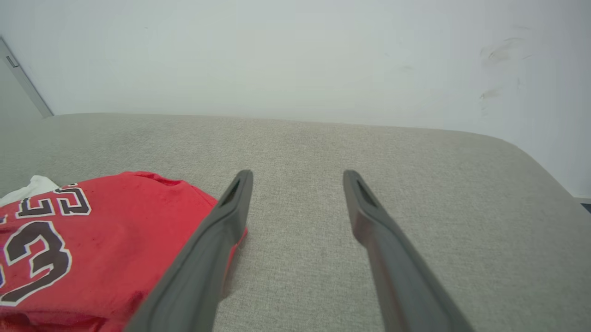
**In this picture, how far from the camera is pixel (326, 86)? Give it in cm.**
58.2 cm

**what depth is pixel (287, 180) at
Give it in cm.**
29.8 cm

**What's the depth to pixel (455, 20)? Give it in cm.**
45.9 cm

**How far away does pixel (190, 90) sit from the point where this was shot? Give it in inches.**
25.5 in

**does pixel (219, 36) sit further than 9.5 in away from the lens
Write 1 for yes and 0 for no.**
1

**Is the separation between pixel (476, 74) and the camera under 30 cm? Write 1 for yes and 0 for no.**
0

